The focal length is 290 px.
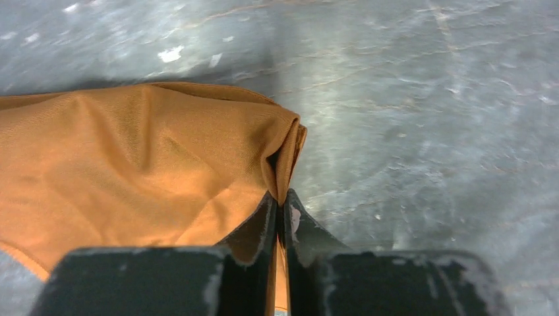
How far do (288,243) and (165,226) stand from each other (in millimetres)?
150

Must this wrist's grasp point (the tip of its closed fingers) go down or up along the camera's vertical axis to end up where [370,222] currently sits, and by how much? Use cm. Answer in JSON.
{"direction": "down", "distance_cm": 3.2}

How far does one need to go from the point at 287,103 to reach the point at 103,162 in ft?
0.374

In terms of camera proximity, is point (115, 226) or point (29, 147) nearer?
point (29, 147)

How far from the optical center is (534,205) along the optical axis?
225mm

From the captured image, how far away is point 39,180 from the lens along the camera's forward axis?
0.592ft

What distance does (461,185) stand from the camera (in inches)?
8.24

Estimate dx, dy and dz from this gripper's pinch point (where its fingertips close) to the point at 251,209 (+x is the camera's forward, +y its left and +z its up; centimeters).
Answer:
(3.9, 2.0, -1.5)

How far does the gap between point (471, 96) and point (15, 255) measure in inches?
13.42

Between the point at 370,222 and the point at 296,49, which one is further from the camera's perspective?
the point at 370,222

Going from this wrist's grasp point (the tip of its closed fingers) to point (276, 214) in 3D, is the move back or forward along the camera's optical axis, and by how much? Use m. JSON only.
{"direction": "back", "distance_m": 0.039}

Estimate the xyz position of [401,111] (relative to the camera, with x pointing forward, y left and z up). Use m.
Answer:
(0.171, -0.071, 0.029)

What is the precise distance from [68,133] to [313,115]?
0.460 ft

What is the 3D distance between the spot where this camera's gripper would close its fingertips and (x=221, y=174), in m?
0.040

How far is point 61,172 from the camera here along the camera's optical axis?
176 mm

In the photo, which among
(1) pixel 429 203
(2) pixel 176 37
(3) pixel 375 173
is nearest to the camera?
(2) pixel 176 37

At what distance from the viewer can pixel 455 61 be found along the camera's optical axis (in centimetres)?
15.5

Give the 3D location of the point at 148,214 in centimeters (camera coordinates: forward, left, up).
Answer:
(19.5, 9.3, -3.8)

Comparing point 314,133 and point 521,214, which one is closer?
point 314,133

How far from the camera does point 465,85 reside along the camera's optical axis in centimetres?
16.4

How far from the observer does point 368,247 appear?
24.7 centimetres

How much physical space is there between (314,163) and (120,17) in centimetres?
13.4

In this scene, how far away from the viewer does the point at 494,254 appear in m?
0.262

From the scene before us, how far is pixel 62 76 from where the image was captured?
0.149m

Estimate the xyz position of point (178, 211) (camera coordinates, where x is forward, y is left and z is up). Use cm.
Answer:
(19.3, 7.1, -3.6)

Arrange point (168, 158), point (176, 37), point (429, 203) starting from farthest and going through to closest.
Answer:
1. point (429, 203)
2. point (168, 158)
3. point (176, 37)

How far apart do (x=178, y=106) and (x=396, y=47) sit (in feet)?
0.391
